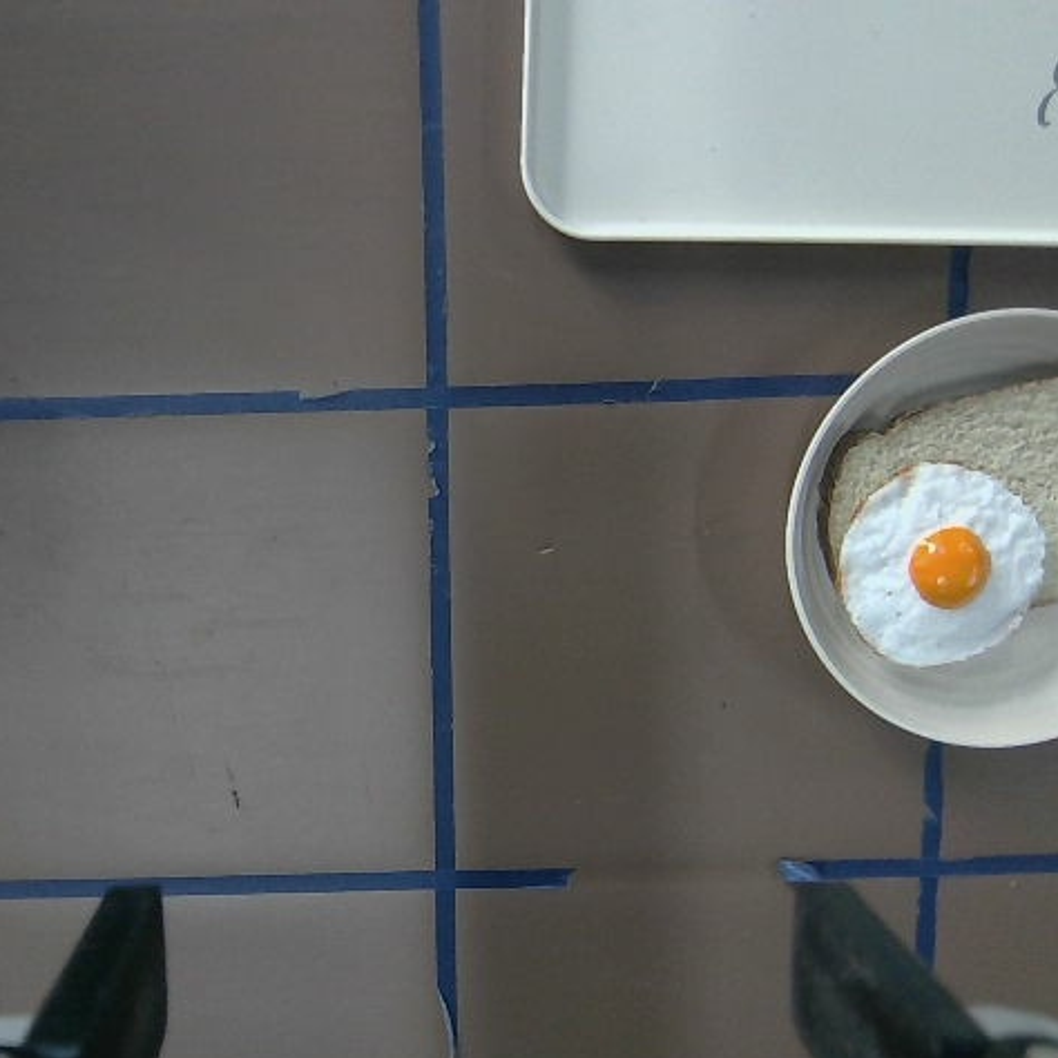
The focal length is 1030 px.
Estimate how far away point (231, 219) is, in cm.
47.3
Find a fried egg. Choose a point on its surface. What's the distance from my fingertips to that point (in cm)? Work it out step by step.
Where the fingertips would meet: at (470, 911), depth ≈ 16.0 cm
Fried egg: at (943, 547), depth ≈ 45.7 cm
Ahead = object depth - fingertip depth = 45.7 - 16.0 = 29.7 cm
Right of the fingertips ≈ 23.2 cm
Down from the fingertips ≈ -5.4 cm
Distance = sqrt(ahead^2 + right^2 + down^2) = sqrt(29.7^2 + 23.2^2 + (-5.4)^2) = 38.1 cm
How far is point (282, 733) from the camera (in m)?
0.506
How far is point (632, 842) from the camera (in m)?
0.512
